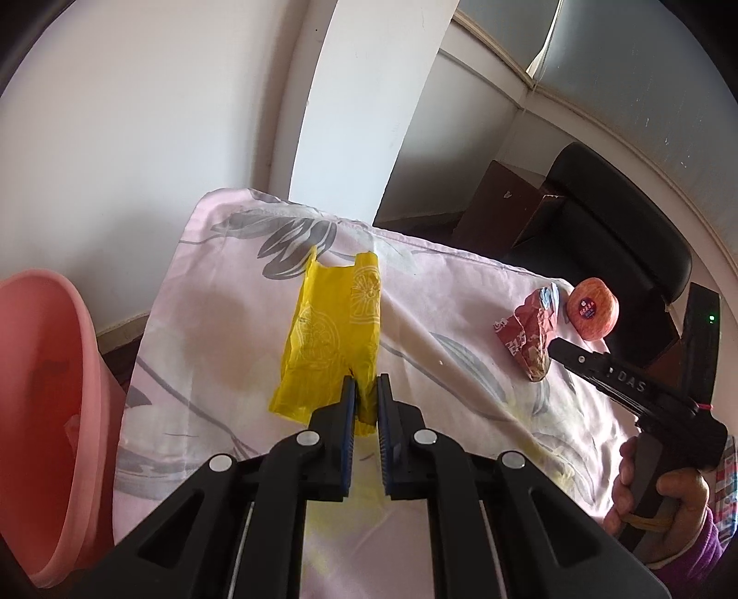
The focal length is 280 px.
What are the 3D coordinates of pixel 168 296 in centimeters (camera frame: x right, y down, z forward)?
(-13.9, -1.2, 16.3)

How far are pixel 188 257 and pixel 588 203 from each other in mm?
1264

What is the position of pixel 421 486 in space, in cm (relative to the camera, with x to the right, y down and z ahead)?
(1.5, 4.8, 6.7)

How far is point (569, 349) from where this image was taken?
18.5 cm

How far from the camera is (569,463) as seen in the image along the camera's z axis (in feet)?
0.57

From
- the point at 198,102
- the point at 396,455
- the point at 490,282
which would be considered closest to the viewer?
the point at 396,455

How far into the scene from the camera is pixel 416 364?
7.87 inches

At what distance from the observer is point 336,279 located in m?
0.15

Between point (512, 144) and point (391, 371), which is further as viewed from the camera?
point (512, 144)

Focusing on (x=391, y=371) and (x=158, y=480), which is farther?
(x=391, y=371)

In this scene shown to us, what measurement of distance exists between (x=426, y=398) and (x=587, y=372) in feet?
0.41

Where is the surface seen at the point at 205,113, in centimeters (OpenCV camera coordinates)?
(-29.4, -36.1, 35.6)

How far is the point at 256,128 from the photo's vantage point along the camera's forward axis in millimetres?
450

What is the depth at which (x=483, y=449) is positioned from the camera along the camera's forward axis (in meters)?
0.17

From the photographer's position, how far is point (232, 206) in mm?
242

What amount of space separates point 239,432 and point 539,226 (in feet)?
3.27

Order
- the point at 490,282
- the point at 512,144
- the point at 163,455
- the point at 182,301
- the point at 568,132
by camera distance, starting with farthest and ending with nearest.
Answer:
the point at 512,144 → the point at 568,132 → the point at 490,282 → the point at 182,301 → the point at 163,455

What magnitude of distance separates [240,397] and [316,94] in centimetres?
47.7

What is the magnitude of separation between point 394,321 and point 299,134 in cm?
40.9

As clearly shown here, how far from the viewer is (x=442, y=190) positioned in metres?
1.28

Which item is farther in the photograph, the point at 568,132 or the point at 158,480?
the point at 568,132

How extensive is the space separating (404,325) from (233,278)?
0.440 ft

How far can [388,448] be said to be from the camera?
78 millimetres
